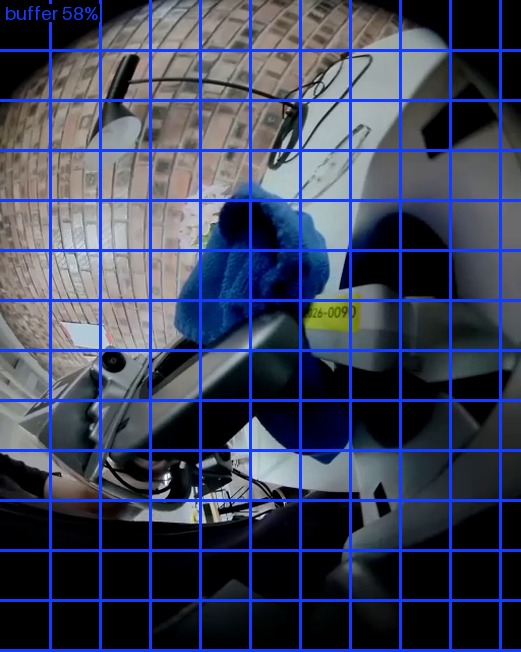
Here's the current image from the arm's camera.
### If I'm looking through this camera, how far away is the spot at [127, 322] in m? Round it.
approximately 0.60 m

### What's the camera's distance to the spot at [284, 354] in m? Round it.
approximately 0.06 m

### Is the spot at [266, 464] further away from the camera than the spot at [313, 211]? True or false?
true

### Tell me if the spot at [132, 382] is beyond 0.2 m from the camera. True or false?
false

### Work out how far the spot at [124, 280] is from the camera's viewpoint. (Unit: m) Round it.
approximately 0.47 m

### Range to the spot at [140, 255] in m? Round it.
approximately 0.43 m

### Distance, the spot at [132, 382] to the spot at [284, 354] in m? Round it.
approximately 0.12 m

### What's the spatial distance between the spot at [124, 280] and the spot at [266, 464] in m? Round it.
approximately 0.71 m

